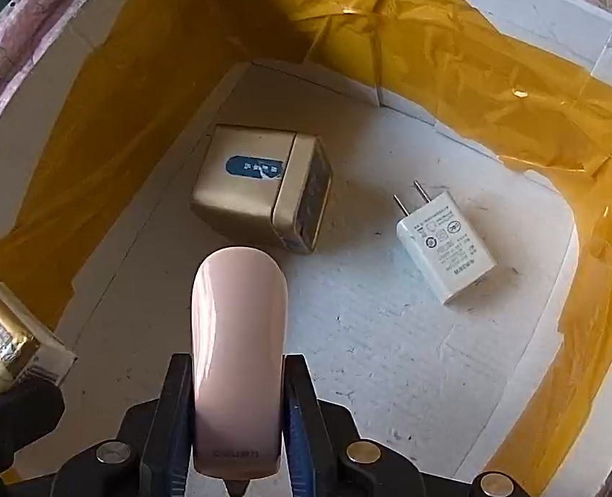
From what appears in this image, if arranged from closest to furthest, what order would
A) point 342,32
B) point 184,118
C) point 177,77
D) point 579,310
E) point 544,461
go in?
point 544,461, point 579,310, point 342,32, point 177,77, point 184,118

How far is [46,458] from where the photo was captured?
219 millimetres

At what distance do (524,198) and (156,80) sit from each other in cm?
19.9

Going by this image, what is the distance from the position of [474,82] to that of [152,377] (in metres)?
0.22

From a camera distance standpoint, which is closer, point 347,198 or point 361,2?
point 361,2

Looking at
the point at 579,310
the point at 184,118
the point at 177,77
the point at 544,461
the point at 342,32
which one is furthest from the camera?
the point at 184,118

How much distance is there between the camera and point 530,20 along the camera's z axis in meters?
0.13

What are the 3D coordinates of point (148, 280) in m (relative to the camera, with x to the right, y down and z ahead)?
(-0.089, 0.018, 0.240)

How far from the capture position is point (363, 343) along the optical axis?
21.0 cm

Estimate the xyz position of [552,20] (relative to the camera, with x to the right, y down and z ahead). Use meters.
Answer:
(0.086, -0.075, 0.119)

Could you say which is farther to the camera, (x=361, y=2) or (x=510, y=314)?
(x=510, y=314)

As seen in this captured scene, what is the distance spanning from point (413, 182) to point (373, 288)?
0.193 ft

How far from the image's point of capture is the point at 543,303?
0.20 meters

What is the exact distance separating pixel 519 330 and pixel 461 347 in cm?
3.1

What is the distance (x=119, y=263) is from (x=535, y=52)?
0.24m

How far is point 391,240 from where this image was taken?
22.1 cm

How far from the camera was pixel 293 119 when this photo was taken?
0.816 ft

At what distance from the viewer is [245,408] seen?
10.0cm

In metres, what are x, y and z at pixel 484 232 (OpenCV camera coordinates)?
(0.091, -0.008, 0.212)

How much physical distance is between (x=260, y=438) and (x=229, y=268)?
43mm

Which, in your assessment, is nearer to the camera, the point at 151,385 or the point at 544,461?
the point at 544,461

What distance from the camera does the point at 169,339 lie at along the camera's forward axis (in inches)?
9.01

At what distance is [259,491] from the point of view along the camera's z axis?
19.8 centimetres
